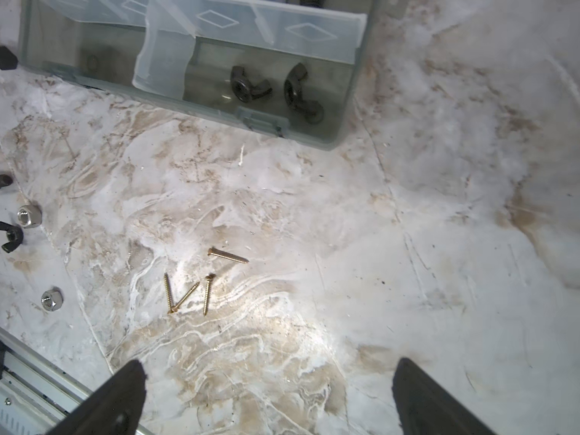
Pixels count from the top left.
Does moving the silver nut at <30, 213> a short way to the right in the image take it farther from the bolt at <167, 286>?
no
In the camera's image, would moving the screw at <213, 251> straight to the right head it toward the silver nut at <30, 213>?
no
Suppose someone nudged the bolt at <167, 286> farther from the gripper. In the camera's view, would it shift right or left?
left
